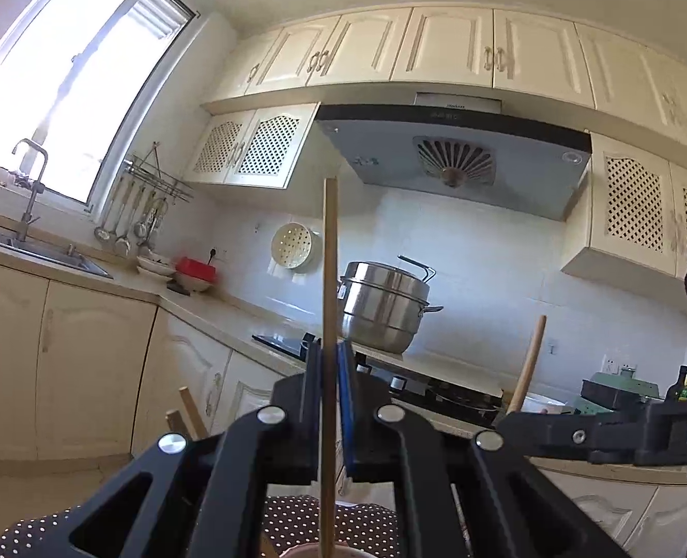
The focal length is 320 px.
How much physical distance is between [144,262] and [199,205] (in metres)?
0.509

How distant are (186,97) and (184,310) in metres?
1.221

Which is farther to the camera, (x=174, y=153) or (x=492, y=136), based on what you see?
(x=174, y=153)

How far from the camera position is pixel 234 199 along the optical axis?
61.66 inches

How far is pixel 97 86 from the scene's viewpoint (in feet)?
3.180

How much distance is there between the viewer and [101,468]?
31.01 inches

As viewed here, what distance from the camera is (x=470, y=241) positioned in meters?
1.189

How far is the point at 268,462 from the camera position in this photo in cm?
6.6

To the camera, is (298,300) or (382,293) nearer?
(382,293)

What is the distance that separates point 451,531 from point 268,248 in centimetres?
160.4

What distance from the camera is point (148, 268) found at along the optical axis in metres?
1.318

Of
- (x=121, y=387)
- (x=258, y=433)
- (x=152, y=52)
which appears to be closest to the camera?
(x=258, y=433)

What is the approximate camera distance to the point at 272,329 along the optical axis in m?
1.161

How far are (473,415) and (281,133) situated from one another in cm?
129.6

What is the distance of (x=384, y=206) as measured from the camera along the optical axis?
137.1cm

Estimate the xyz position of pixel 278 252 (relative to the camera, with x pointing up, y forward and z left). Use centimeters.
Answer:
(12.6, 148.5, 30.6)

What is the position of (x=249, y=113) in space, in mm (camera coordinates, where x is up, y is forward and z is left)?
(841, 1411, 467)

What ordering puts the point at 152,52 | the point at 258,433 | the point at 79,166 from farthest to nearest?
the point at 152,52 > the point at 79,166 > the point at 258,433

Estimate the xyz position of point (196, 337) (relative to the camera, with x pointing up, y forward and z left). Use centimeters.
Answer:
(-18.2, 88.9, 44.9)

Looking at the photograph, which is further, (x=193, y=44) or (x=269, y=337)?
(x=193, y=44)

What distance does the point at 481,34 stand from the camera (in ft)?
2.845

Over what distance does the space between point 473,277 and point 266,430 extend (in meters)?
1.206

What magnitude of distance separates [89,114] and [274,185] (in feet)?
3.398
